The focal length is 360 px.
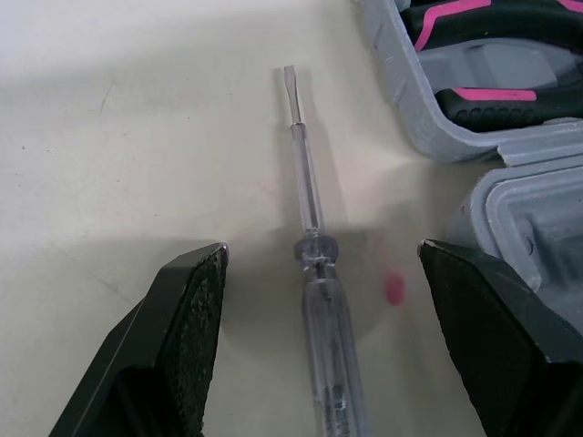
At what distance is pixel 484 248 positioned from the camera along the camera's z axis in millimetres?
88

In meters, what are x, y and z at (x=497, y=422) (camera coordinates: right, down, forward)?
(0.039, 0.039, 0.069)

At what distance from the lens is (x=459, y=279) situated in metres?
0.078

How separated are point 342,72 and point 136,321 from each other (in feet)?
0.353

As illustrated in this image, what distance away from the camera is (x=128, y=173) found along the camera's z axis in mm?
111

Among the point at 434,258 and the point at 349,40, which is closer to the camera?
the point at 434,258

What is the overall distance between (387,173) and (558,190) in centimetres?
4.8

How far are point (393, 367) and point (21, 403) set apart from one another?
3.73 inches

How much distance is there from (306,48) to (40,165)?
3.88 inches

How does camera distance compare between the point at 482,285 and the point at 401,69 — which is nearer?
the point at 482,285

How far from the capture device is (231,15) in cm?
13.5

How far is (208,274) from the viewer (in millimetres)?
84

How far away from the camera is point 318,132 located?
119 mm

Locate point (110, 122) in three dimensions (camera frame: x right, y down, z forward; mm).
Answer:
(-61, -32, 116)

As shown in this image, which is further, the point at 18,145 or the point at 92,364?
the point at 18,145

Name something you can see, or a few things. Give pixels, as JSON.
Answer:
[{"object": "clear-handled screwdriver", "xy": [305, 182]}]

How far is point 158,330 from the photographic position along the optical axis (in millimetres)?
62

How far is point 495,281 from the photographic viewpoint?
0.069 m
